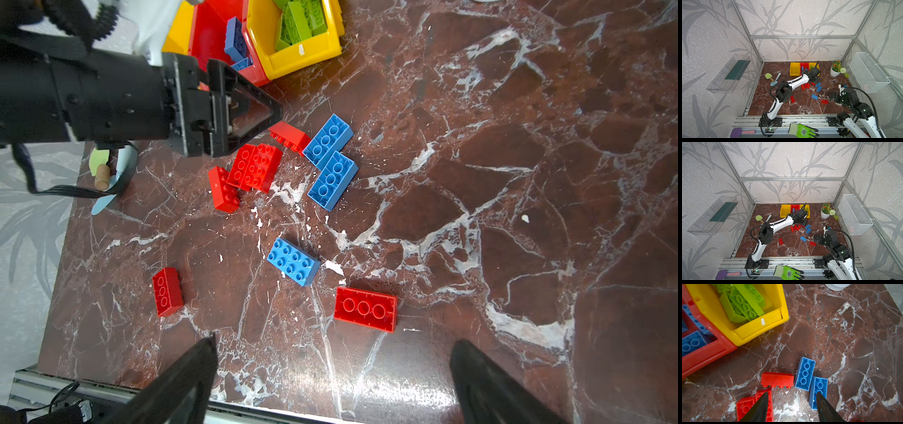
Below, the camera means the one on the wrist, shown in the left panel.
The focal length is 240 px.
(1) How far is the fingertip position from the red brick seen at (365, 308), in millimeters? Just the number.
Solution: 166
